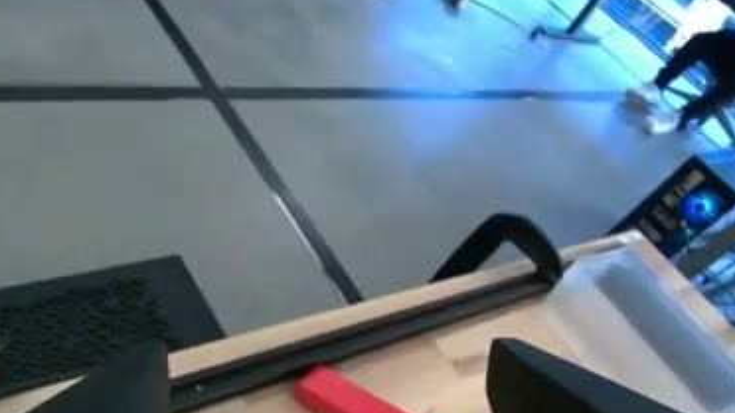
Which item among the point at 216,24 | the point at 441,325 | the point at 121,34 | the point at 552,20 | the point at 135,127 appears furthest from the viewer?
the point at 552,20

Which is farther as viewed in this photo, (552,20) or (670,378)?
(552,20)

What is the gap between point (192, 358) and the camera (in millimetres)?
418

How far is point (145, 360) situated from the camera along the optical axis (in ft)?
0.300

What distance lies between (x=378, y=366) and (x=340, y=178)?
178.8 cm

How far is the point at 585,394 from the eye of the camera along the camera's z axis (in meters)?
0.086

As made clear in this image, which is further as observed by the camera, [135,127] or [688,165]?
[688,165]

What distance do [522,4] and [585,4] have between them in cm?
50.0

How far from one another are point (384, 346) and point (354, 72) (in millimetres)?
2530

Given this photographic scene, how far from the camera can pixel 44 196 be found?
1560 mm

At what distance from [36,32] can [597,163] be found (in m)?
2.719

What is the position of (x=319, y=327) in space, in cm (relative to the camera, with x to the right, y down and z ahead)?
(-3.9, 9.6, 50.2)

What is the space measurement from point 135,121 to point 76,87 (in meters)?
0.214

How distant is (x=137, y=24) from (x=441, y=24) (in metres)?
2.050

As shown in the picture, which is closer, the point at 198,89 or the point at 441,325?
the point at 441,325

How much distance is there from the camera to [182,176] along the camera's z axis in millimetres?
1879

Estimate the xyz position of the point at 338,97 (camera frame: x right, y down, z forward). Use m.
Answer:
(-0.130, -0.447, 2.716)

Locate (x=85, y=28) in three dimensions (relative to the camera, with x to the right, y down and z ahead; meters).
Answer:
(-0.995, -0.631, 2.189)

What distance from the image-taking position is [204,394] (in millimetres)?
399

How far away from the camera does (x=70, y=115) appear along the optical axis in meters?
1.827

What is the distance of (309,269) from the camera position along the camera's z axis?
185.0 centimetres

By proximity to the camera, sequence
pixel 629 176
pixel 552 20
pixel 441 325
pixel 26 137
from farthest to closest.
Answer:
pixel 552 20
pixel 629 176
pixel 26 137
pixel 441 325

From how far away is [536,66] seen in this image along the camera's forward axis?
4.159 m
